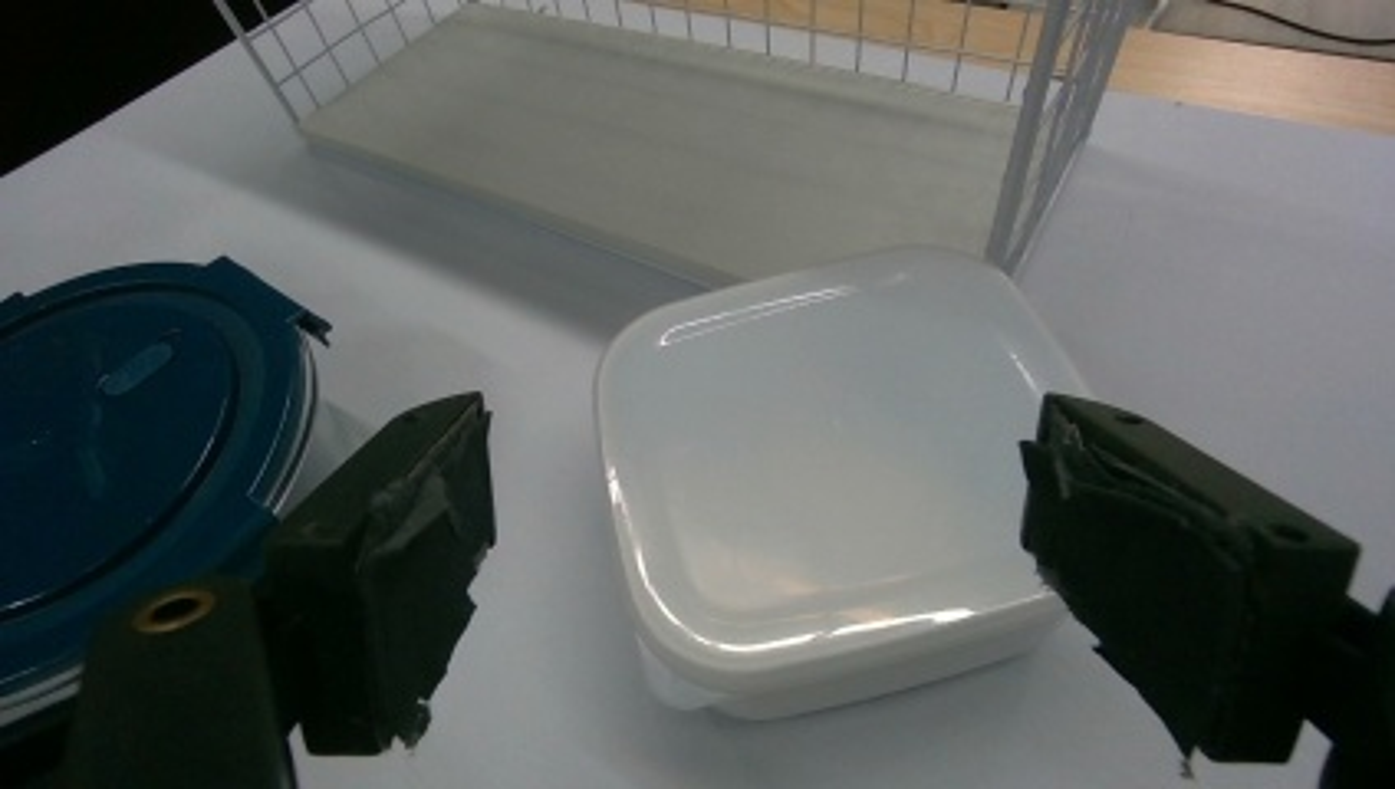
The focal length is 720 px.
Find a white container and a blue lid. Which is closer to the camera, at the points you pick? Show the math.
White container: at (820, 396), depth ≈ 19.1 cm
Blue lid: at (156, 373), depth ≈ 22.0 cm
Comparison: 19.1 < 22.0
Closer: white container
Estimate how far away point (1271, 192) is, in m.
0.30
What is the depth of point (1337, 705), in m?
0.06
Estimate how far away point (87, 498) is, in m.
0.20
